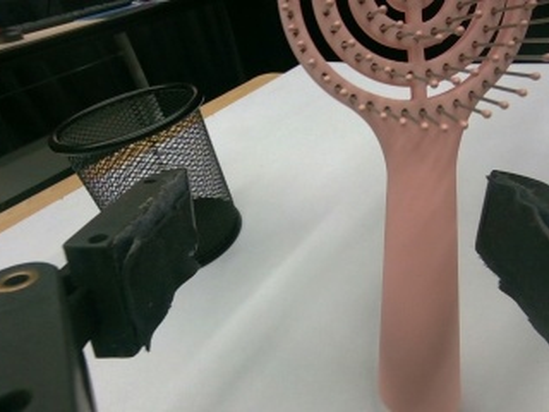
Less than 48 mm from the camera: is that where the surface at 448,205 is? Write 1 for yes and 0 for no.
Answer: 0
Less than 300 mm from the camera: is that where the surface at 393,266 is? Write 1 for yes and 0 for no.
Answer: 1
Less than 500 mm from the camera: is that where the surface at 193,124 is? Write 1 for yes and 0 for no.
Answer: 1
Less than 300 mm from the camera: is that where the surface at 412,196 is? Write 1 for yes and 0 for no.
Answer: 1
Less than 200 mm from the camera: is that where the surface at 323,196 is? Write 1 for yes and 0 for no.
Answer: 0
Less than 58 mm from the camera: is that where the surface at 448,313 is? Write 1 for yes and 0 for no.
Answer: 0
